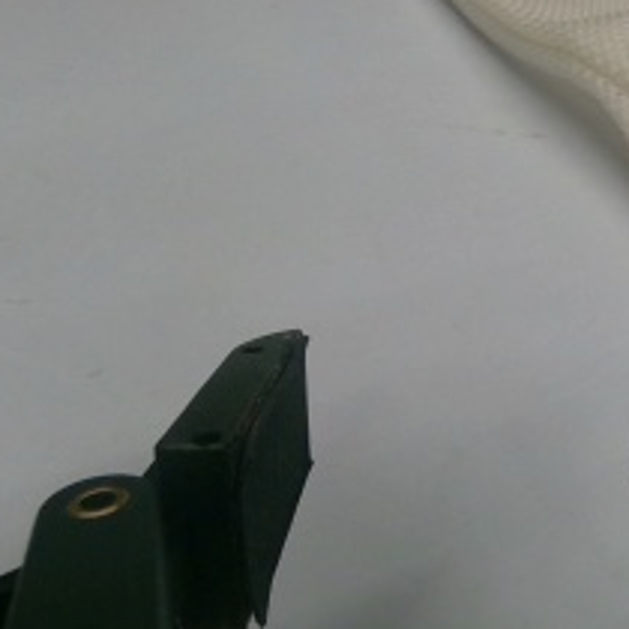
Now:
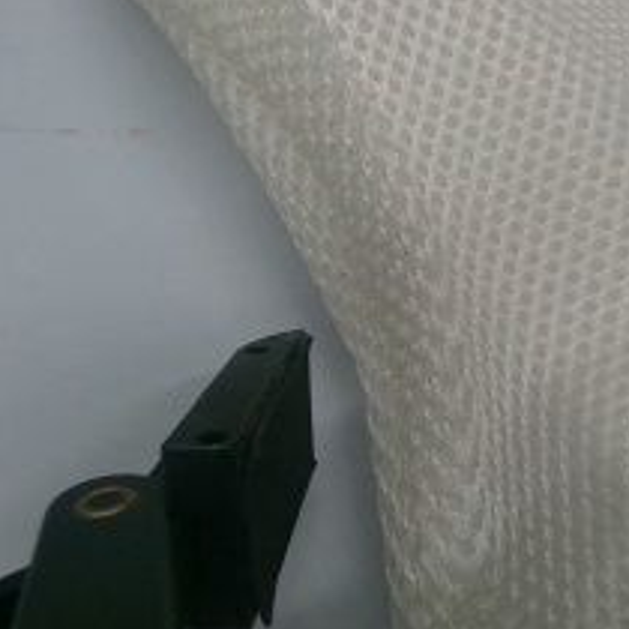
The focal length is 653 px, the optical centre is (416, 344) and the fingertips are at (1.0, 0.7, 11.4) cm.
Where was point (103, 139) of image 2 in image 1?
[520, 140]
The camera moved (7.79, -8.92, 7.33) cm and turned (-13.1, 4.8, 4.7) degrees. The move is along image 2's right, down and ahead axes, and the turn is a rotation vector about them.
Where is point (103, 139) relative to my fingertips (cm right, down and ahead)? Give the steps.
Same point in image 1: (520, 140)
Lens distortion: small
With the camera's turn undone = (520, 140) rotated by (13.1, -4.8, -4.7) degrees = (447, -44)
Parallax in x = 447 - 103 = 344 px
Pixels from centre = 447 - 416 = 31 px
Depth = (focal length * move right - pixels from centre * move ahead) / parallax = (653 * 7.79 - 31 * 7.33) / 344 = (5086.87 - 227.23) / 344 = 4859.64 / 344 = 14.1 cm
Right of the camera = (x - centre x) * depth / focal length = (103 - 416) * 14.1 / 653 = -6.8 cm
Down from the camera = (y - centre y) * depth / focal length = (139 - 344) * 14.1 / 653 = -4.4 cm
Offset = (right, down, depth) - fingertips = (-6.8, -4.4, 14.1) - (1.0, 0.7, 11.4) = (-7.8, -5.1, 2.7) cm
Between the fingers? no
